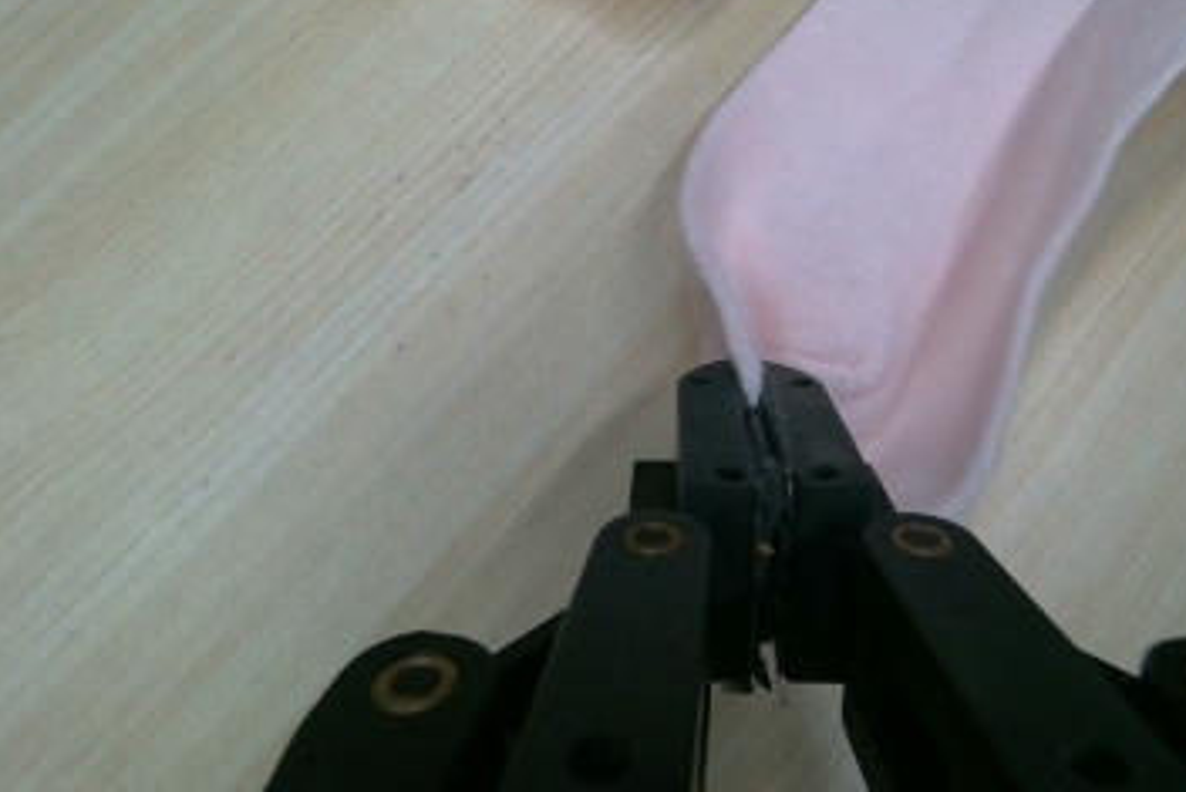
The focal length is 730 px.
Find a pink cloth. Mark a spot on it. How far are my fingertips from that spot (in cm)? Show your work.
Where the fingertips would meet: pixel (743, 436), depth ≈ 11.4 cm
Pink cloth: pixel (904, 149), depth ≈ 11.1 cm
Ahead = object depth - fingertip depth = 11.1 - 11.4 = -0.3 cm
Right of the fingertips ≈ 2.5 cm
Down from the fingertips ≈ -4.4 cm
Distance = √(ahead² + right² + down²) = √((-0.3)² + 2.5² + (-4.4)²) = 5.1 cm
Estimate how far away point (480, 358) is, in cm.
11.5
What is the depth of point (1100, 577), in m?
0.116
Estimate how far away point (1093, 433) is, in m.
0.121
